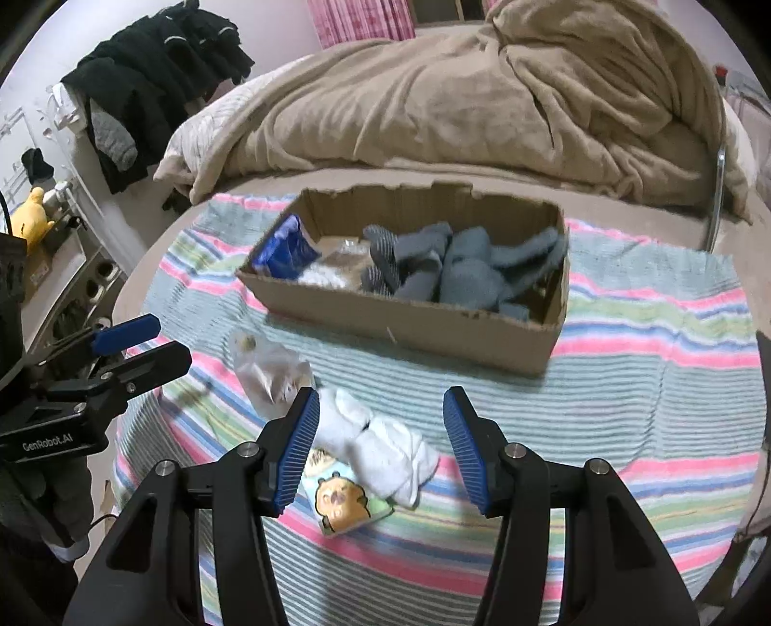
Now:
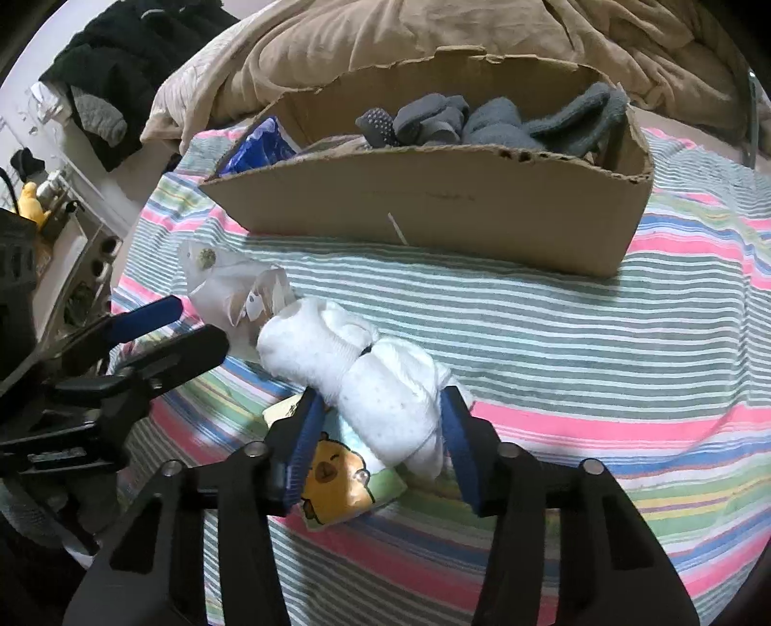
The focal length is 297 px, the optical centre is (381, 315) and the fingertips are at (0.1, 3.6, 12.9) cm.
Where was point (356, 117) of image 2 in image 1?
[364, 226]
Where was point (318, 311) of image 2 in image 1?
[333, 399]
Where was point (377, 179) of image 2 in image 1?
[383, 311]
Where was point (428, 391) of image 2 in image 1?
[405, 452]
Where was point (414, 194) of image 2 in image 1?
[406, 322]
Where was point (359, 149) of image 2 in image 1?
[368, 273]
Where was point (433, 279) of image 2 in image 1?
[413, 373]
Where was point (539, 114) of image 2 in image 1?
[506, 242]
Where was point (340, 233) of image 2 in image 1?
[348, 329]
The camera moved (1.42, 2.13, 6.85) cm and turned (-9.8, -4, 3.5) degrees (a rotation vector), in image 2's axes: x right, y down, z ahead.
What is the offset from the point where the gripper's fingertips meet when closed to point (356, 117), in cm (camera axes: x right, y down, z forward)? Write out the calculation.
In image 1: (364, 226)
Lens distortion: too large to triangulate
Depth ~ 20.6 cm
Right of the camera ~ -2.0 cm
Down from the camera ~ -16.5 cm
Offset = (right, down, depth) - fingertips = (-2.0, -16.5, 20.6) - (0.1, 3.6, 12.9) = (-2.1, -20.1, 7.7) cm
Between the fingers? no
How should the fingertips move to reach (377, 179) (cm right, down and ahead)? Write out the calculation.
In image 1: (383, 311)
Lens distortion: too large to triangulate
Depth ~ 11.4 cm
Right of the camera ~ -0.2 cm
Down from the camera ~ -5.6 cm
Offset = (right, down, depth) - fingertips = (-0.2, -5.6, 11.4) - (0.1, 3.6, 12.9) = (-0.3, -9.2, -1.5) cm
Between the fingers? no
